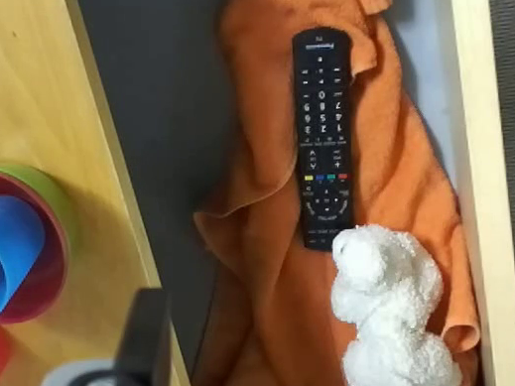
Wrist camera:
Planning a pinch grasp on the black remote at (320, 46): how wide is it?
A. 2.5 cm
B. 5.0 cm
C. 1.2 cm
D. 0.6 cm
B
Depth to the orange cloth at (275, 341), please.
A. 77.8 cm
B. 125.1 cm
A
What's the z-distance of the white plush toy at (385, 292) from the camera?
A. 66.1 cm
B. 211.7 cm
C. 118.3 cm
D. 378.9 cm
A
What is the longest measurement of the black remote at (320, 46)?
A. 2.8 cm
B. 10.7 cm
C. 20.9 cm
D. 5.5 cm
C
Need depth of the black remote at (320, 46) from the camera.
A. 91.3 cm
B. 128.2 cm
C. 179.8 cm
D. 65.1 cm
D
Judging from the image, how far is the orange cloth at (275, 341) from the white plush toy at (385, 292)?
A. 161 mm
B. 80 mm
A
